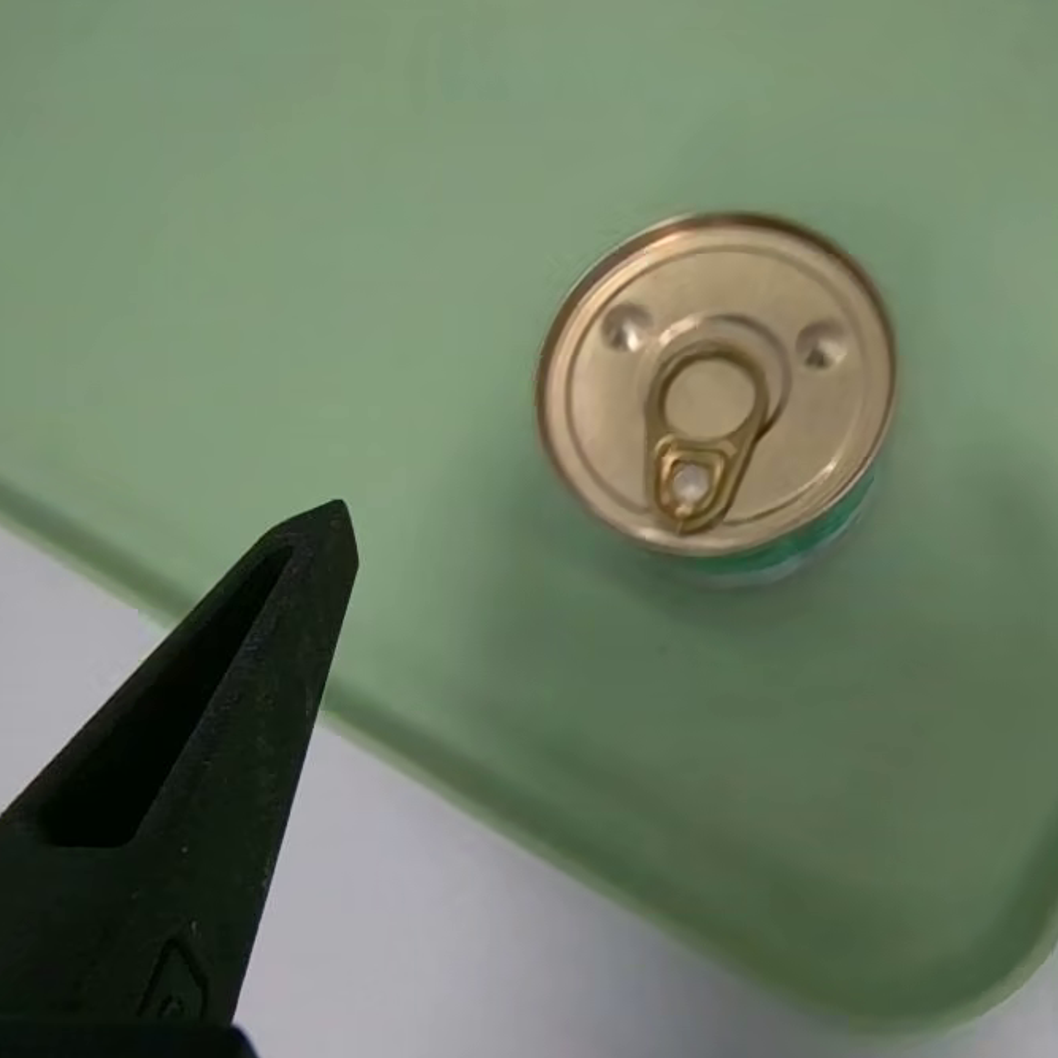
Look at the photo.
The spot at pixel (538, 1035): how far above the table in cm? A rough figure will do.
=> 0 cm
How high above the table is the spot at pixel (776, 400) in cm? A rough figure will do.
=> 4 cm
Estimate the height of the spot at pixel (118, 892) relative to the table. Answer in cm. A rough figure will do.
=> 14 cm
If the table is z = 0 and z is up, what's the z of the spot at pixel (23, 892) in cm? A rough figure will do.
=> 15 cm
